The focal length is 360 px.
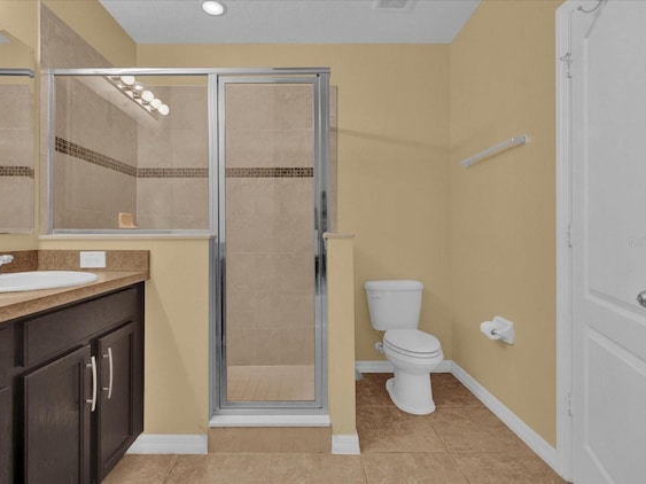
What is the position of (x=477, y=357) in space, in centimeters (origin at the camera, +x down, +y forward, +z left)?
(75, 241, -101)

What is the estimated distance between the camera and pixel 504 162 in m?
2.08

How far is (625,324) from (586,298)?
0.26 metres

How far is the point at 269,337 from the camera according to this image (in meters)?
1.86

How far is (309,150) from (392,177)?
1.11 m

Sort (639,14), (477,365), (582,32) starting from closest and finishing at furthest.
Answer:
(639,14) → (582,32) → (477,365)

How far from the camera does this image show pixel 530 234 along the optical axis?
1.85m

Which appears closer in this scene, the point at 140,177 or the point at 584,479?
the point at 584,479

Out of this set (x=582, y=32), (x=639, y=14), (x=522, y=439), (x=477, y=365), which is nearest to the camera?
(x=639, y=14)

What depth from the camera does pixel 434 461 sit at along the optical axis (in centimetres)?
173

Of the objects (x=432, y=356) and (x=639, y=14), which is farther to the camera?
(x=432, y=356)

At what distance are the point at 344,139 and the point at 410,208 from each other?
2.39 ft

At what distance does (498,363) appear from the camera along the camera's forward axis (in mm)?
2145

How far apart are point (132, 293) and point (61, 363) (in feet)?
1.66

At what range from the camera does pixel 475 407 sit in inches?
88.7

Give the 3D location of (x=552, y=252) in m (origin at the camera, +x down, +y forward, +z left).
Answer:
(0.05, 1.70, -1.04)

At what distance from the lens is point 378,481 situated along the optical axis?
1577 mm

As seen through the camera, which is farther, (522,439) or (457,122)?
(457,122)

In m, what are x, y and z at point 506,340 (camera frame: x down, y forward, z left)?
(0.54, 2.03, -1.01)

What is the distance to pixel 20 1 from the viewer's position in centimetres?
159

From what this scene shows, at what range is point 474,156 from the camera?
2317 millimetres

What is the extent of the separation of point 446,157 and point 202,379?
230cm

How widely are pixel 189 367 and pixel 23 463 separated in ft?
2.62
